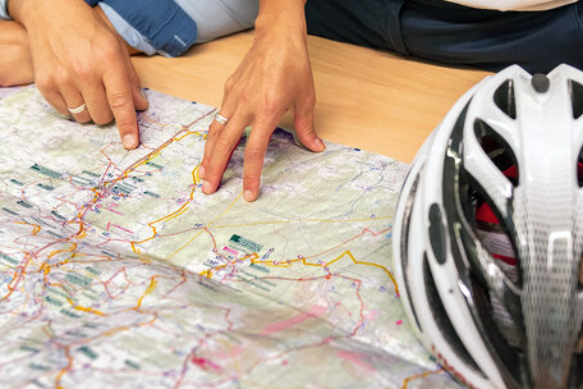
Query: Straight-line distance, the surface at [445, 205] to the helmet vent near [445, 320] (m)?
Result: 0.089
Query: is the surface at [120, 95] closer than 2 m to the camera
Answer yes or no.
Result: Yes.
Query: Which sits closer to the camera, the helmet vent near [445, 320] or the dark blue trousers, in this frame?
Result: helmet vent
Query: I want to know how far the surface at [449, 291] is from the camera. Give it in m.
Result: 0.780
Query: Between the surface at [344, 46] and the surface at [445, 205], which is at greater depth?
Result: surface at [344, 46]
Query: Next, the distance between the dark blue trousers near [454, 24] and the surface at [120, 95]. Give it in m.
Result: 0.347
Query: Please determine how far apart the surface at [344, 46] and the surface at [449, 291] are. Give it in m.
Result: 0.448
